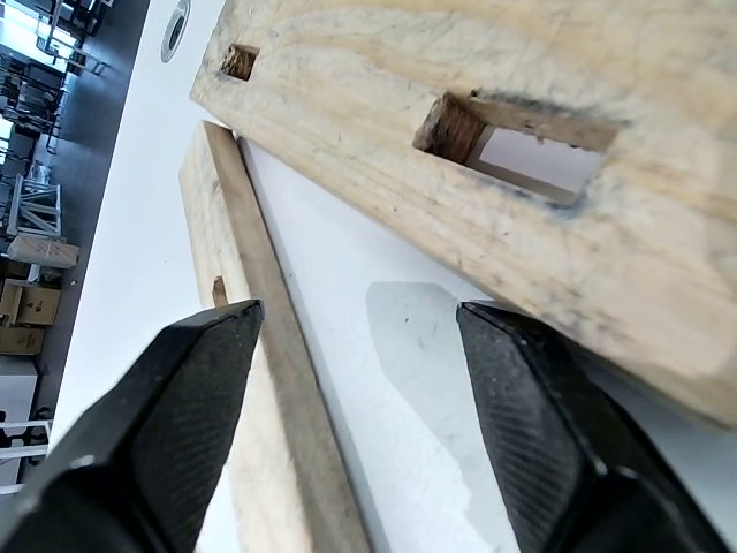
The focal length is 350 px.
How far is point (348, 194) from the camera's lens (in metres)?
0.09

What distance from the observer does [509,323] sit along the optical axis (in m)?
0.07

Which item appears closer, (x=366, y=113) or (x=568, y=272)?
(x=568, y=272)

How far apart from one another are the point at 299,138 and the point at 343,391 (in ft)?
0.29

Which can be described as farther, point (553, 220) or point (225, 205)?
point (225, 205)

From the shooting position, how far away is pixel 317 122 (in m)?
0.10

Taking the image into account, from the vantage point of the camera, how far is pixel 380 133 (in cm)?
8.5

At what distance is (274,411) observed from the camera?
11.9cm

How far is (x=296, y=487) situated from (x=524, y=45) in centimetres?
12.8

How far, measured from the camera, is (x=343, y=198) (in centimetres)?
9.4

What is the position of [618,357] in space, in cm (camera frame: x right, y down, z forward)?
(4.3, 1.1, 6.0)

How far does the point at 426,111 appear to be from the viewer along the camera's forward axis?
0.312 feet

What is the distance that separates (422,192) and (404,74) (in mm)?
45

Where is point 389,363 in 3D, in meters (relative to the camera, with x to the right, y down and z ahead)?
(0.007, 0.023, 0.117)

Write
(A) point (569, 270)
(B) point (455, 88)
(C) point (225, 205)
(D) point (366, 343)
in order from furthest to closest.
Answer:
(C) point (225, 205) > (D) point (366, 343) > (B) point (455, 88) > (A) point (569, 270)

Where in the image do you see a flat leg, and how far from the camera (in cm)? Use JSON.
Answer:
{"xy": [213, 219], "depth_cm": 17.9}

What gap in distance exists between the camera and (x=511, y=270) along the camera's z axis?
0.07 m
